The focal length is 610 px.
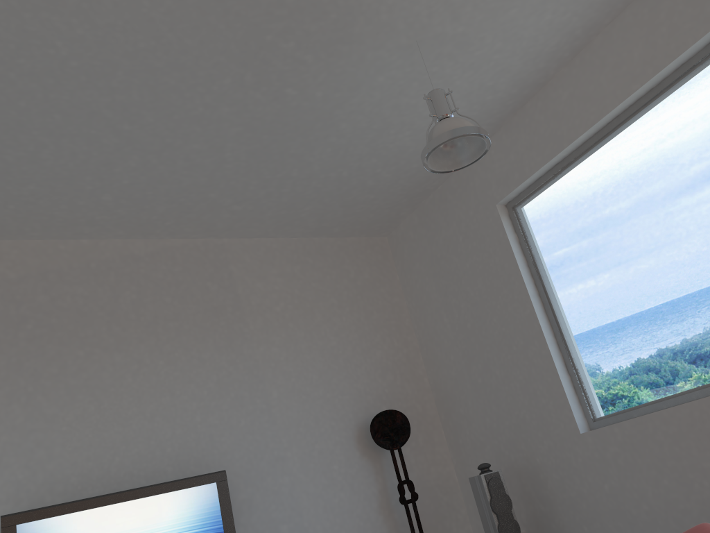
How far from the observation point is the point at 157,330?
473 centimetres

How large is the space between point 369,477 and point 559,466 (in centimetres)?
150

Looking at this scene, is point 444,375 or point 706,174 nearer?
point 706,174

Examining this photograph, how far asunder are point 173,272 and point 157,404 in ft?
3.55

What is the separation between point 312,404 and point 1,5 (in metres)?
3.48

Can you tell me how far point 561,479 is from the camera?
4.35 metres

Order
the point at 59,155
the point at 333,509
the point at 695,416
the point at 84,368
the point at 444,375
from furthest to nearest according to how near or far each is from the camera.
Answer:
the point at 444,375
the point at 333,509
the point at 84,368
the point at 59,155
the point at 695,416

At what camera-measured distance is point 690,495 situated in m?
3.54

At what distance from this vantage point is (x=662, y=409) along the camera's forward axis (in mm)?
3783

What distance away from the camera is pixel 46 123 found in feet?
11.4

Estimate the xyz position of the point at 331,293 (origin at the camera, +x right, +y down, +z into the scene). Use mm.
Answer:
(-212, 243, 5604)

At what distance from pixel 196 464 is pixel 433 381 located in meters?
2.23

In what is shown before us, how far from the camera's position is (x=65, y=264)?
15.2 ft

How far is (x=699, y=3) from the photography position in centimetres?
341

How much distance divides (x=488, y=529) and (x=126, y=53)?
3.86 meters

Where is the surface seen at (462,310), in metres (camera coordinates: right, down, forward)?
(0.92, 0.37, 5.22)

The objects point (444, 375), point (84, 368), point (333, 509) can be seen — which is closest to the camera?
point (84, 368)

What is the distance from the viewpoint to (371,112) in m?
4.16

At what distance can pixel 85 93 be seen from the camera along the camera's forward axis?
11.0 ft

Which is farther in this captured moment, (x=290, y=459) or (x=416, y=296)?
(x=416, y=296)

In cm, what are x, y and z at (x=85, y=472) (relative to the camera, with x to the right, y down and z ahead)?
(-179, 137, 410)

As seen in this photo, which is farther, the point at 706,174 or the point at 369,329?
the point at 369,329

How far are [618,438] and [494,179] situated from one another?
2.08 meters
